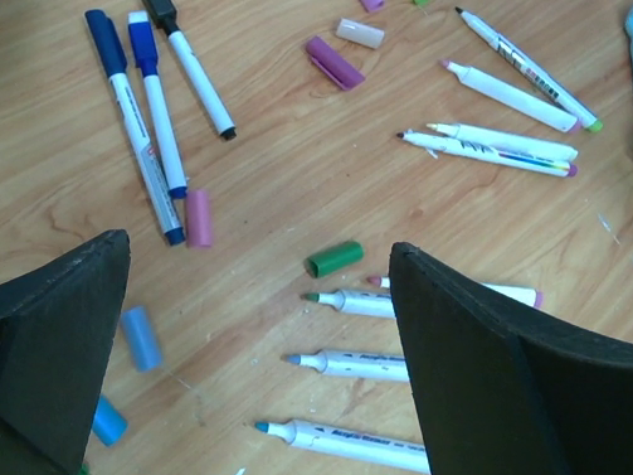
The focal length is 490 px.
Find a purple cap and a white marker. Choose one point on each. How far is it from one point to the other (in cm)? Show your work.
Purple cap: pixel (322, 54), depth ≈ 30.8 cm
White marker: pixel (311, 436), depth ≈ 24.6 cm
Gap in the image plane ≈ 20.9 cm
Depth gap = 30.8 - 24.6 = 6.2 cm
Distance = sqrt(gap in the image plane^2 + depth gap^2) = sqrt(20.9^2 + 6.2^2) = 21.8 cm
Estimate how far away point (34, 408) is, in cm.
8.9
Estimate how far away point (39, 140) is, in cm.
26.3
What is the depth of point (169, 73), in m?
0.290
